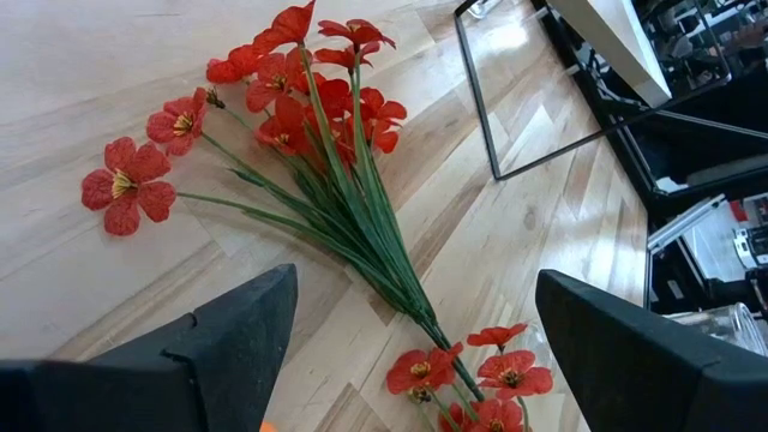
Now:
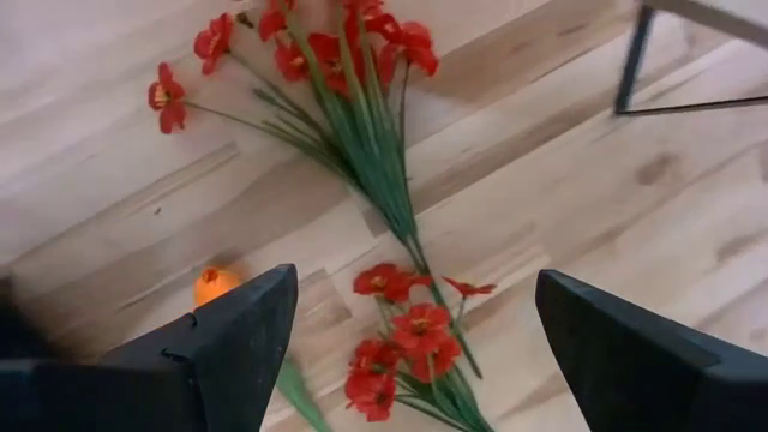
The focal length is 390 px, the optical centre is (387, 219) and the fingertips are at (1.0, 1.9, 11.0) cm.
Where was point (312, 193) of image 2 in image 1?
[314, 290]
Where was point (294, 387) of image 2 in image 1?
out of view
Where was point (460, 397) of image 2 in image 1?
out of view
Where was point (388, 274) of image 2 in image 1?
[420, 358]
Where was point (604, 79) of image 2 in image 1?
[481, 156]
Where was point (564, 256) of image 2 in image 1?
[518, 300]
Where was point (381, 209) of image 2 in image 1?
[387, 284]
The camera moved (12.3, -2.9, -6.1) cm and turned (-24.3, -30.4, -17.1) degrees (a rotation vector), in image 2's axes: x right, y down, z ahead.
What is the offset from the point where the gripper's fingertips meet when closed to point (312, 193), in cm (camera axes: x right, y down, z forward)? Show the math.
Match in image 1: (314, 290)
Lens distortion: small
Without the rotation = (314, 290) rotated by (24.3, 30.4, 17.1) degrees = (536, 127)
Parallax in x = 536 - 312 = 224 px
Pixels from centre = 536 - 387 = 149 px
Depth = (focal length * move right - pixels from centre * move ahead) / parallax = (390 * 12.3 - 149 * (-6.1)) / 224 = (4797 - (-908.9)) / 224 = 5705.9 / 224 = 25.5 cm
Right of the camera = (x - centre x) * depth / focal length = (312 - 387) * 25.5 / 390 = -4.9 cm
Down from the camera = (y - centre y) * depth / focal length = (193 - 219) * 25.5 / 390 = -1.7 cm
From the fingertips = (right, down, depth) - fingertips = (-4.9, -1.7, 25.5) - (1.0, 1.9, 11.0) = (-5.9, -3.6, 14.5) cm
If I closed now, would that point be between the fingertips? no
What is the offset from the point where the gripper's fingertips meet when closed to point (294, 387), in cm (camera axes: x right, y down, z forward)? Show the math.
Match in image 1: out of view, so can't triangulate
Depth: about 27.7 cm
Right of the camera = (x - centre x) * depth / focal length = (294 - 387) * 27.7 / 390 = -6.6 cm
Down from the camera = (y - centre y) * depth / focal length = (387 - 219) * 27.7 / 390 = 11.9 cm
From the fingertips = (right, down, depth) - fingertips = (-6.6, 11.9, 27.7) - (1.0, 1.9, 11.0) = (-7.6, 10.0, 16.7) cm
If I closed now, would that point be between the fingertips? no
